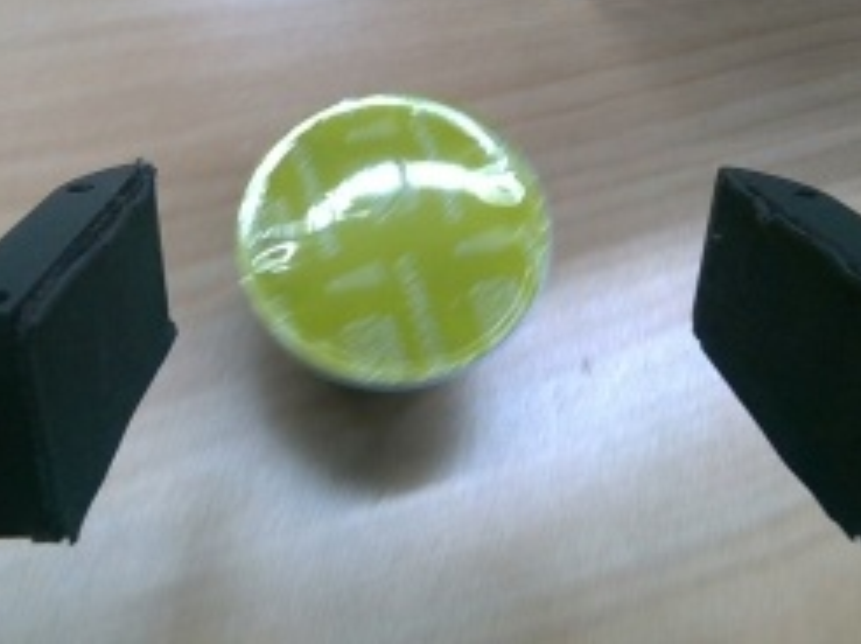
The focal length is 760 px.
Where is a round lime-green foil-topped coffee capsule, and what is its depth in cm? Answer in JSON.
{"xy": [393, 229], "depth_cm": 12.7}
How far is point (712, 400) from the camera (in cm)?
15.6
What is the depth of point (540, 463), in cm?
14.5
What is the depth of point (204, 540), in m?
0.132
